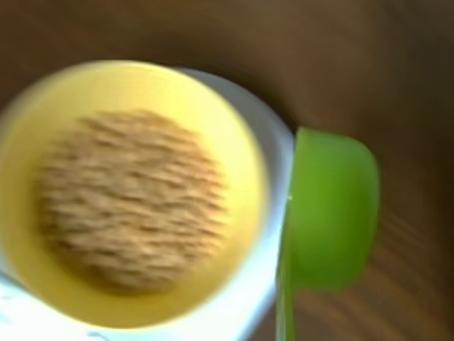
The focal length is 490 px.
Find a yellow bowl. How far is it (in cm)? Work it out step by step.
Pixel: (95, 86)
Endpoints: (26, 285), (217, 94)
Size in pixels = √((217 − 26)² + (285 − 94)²) = 270 px
Real size ≈ 11.7 cm
Depth = focal length × real size / size in pixels = 490 × 11.7 / 270 = 21.2 cm
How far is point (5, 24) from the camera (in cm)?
27.9
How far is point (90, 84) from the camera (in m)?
0.22
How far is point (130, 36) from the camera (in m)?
0.29
